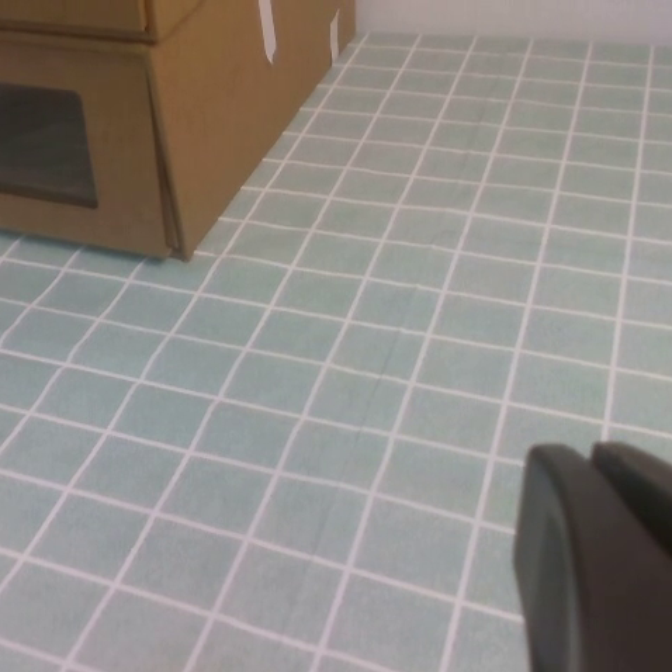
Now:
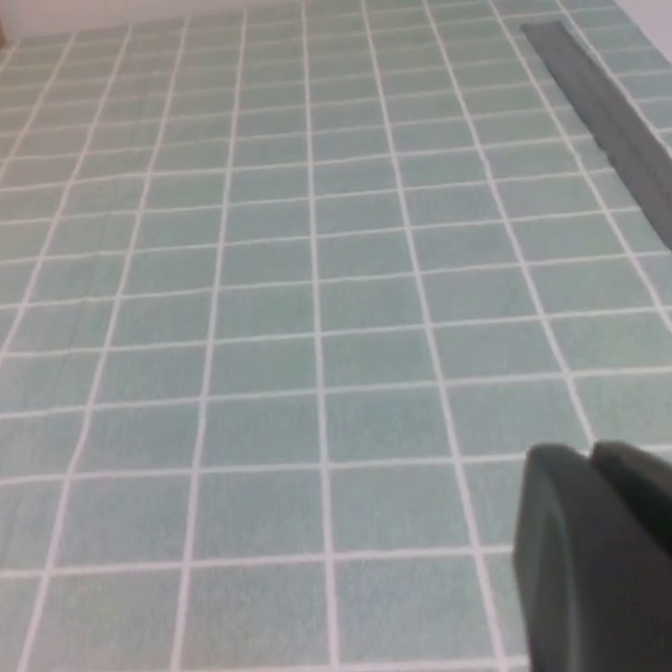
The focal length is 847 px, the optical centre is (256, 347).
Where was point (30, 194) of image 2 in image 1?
[362, 209]
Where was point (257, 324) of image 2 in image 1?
[550, 396]
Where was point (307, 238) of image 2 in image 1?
[612, 319]
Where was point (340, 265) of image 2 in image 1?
[640, 357]
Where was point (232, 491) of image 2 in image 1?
[505, 549]
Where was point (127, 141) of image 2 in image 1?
[455, 171]
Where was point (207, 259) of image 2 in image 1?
[513, 317]
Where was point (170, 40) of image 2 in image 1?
[511, 63]
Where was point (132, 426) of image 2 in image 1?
[427, 463]
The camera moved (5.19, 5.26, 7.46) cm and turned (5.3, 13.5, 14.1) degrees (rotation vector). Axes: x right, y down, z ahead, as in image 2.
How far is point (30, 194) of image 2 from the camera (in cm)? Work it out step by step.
Match in image 1: (362, 209)
Lens distortion: small
Without the rotation = (362, 209) rotated by (-5.3, -13.5, -14.1) degrees = (136, 291)
Parallax in x = 136 - 30 = 106 px
Pixels from centre = 136 - 256 = -120 px
Depth = (focal length * move right - pixels from centre * move ahead) / parallax = (847 * 5.19 - (-120) * 7.46) / 106 = (4395.93 - (-895.2)) / 106 = 5291.13 / 106 = 49.9 cm
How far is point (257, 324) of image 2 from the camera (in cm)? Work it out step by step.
Match in image 1: (550, 396)
Lens distortion: small
Without the rotation = (550, 396) rotated by (-5.3, -13.5, -14.1) degrees = (355, 424)
Parallax in y = 424 - 324 = 100 px
Pixels from centre = 424 - 347 = 77 px
Depth = (focal length * move down - pixels from centre * move ahead) / parallax = (847 * 5.26 - 77 * 7.46) / 100 = (4455.22 - 574.42) / 100 = 3880.8 / 100 = 38.8 cm
